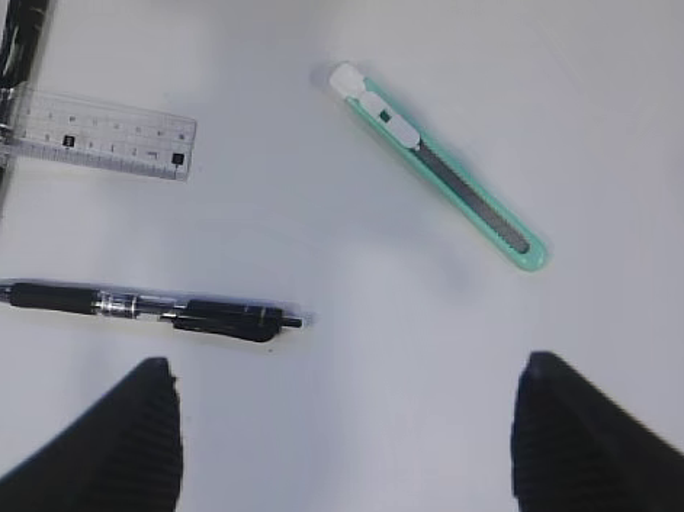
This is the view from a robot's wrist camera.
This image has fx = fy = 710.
### Approach-axis distance from fingertips to the mint-green utility knife at (363, 95), please. Tell me briefly.
I'd say 21.7 centimetres.

### Lateral offset direction of the pen at (250, 322) relative to the TCP: left or right? Tell me briefly.
Looks like left.

### how far in front of the tool tip is the pen at (250, 322), along the approach
Tell me briefly.
17.3 centimetres more.

### L/R offset to the mint-green utility knife at (363, 95) from the tips? Tell me briefly.
It comes to 1.4 centimetres to the right.

